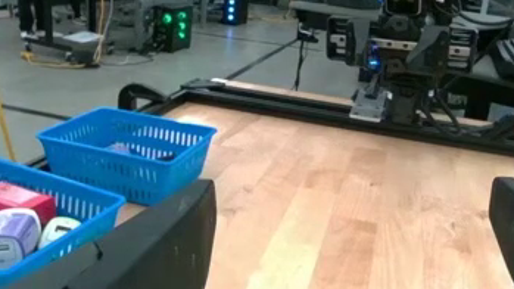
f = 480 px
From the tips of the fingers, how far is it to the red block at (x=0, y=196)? Approximately 14 in
